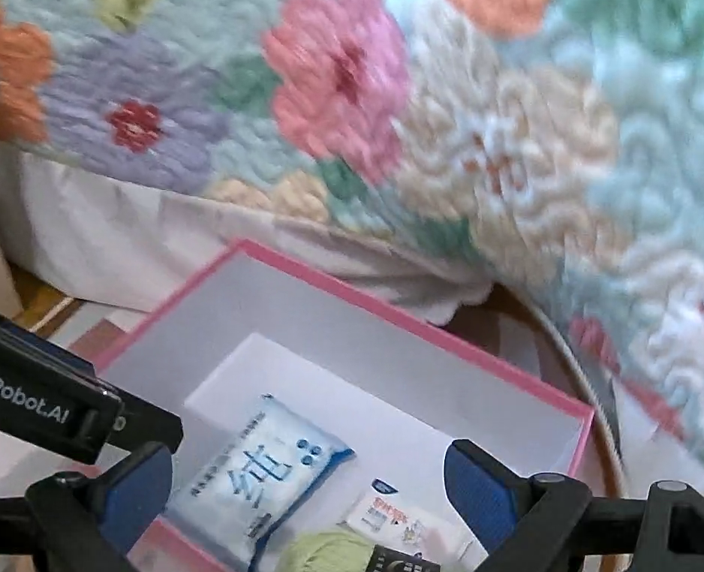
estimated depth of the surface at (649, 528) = 7.2 centimetres.
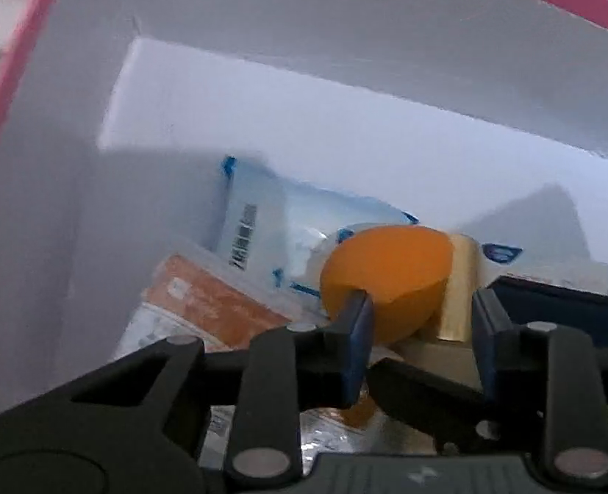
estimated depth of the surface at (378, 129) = 24.9 centimetres.
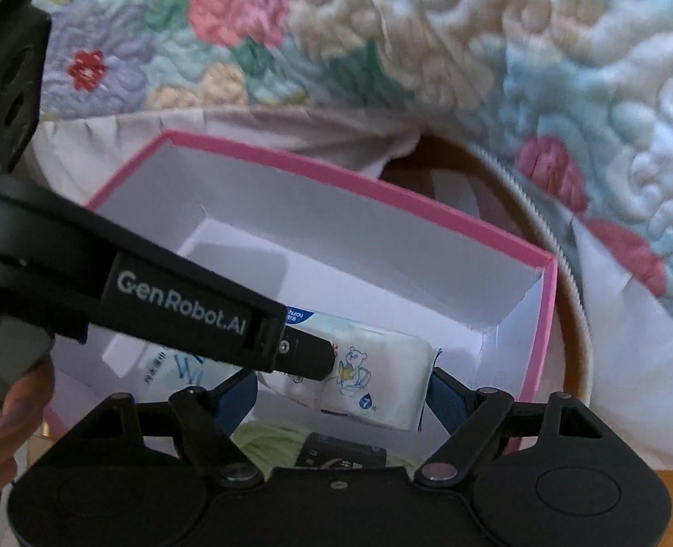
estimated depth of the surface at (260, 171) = 21.4 centimetres.
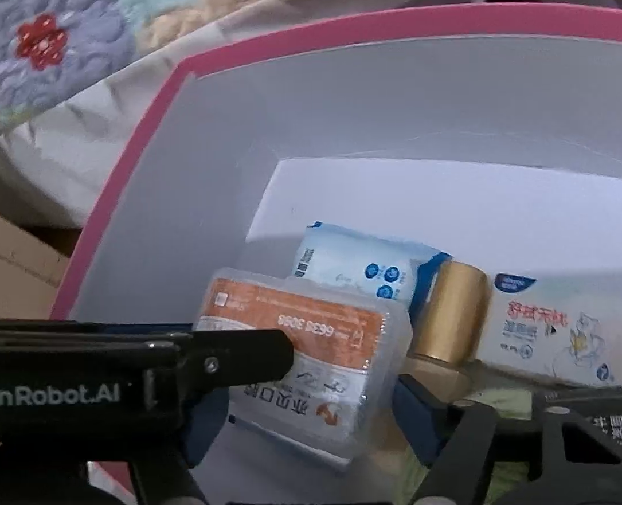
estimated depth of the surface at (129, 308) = 21.5 centimetres.
